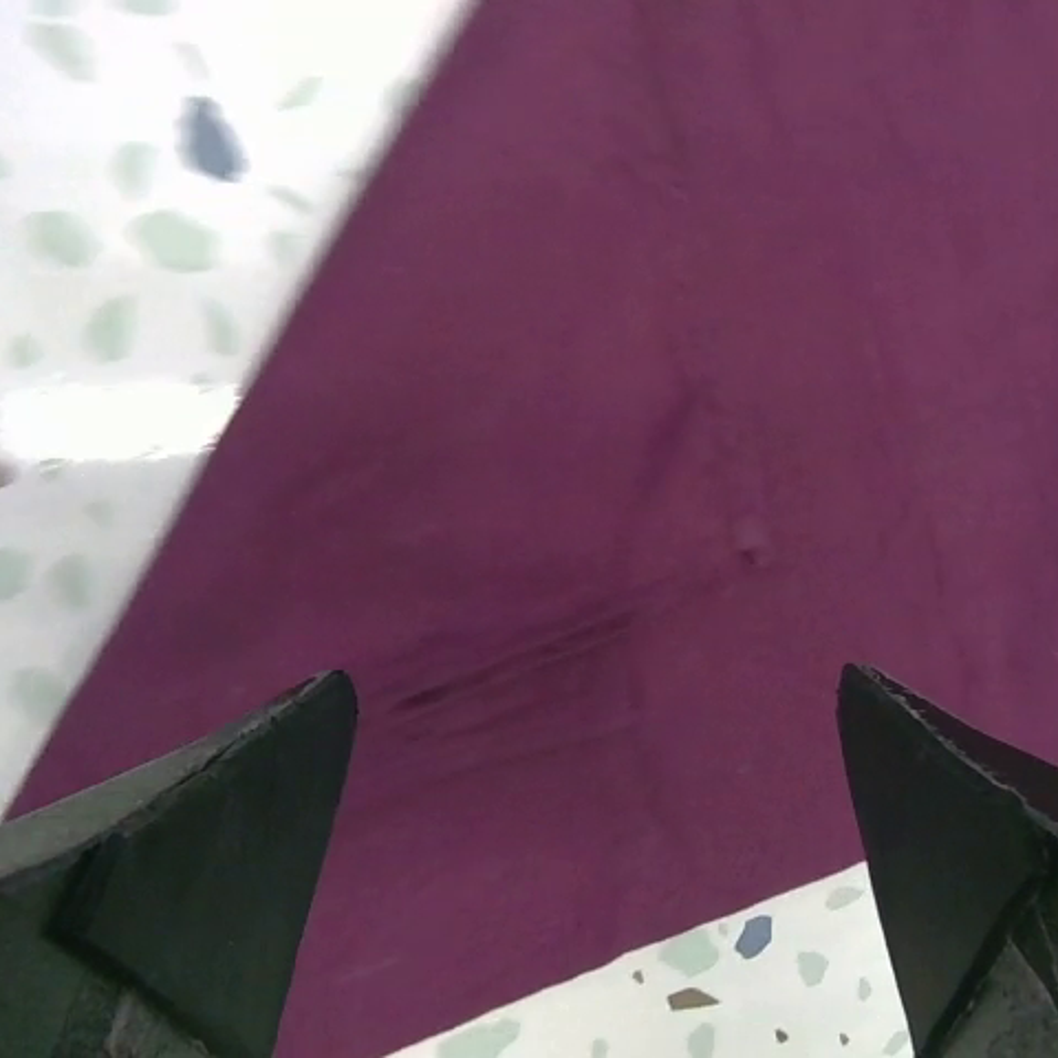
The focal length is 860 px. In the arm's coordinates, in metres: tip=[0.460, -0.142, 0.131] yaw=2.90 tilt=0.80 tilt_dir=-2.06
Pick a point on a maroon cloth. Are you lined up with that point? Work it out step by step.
Maroon cloth: pixel (746, 347)
Where the gripper would land if lowered vertically: (519, 589)
Gap right in the picture ~ 0.070 m
Gap up in the picture ~ 0.075 m
Picture right, in the arm's axes = (cos(yaw), sin(yaw)) = (cos(2.90), sin(2.90)) = (-0.971, 0.239)
Picture up, in the arm's axes = (-sin(yaw), cos(yaw)) = (-0.239, -0.971)
Move = gap right * picture right + gap up * picture up = 0.070 * (-0.971, 0.239) + 0.075 * (-0.239, -0.971) = (-0.086, -0.056) m
New position = tip + move = (0.460, -0.142) + (-0.086, -0.056) = (0.374, -0.198) m
Length of the move = sqrt((-0.086)**2 + (-0.056)**2) = 0.103 m
Lined up (within 0.02 m)? 0.103 >= 0.02, so no
